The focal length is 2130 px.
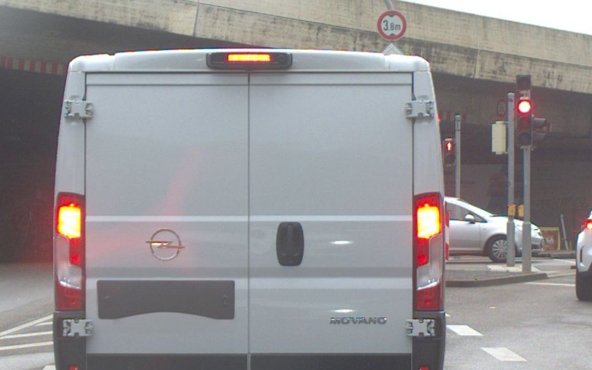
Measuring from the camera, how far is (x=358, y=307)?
35.5 feet

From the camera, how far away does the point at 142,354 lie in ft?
35.6

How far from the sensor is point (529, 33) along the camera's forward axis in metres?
59.8

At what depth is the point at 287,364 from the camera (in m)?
10.7

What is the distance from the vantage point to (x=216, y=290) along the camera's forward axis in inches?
424

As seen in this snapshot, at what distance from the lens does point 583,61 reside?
61.8 meters

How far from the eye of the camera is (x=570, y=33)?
6146 centimetres

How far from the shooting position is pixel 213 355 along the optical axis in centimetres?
1073
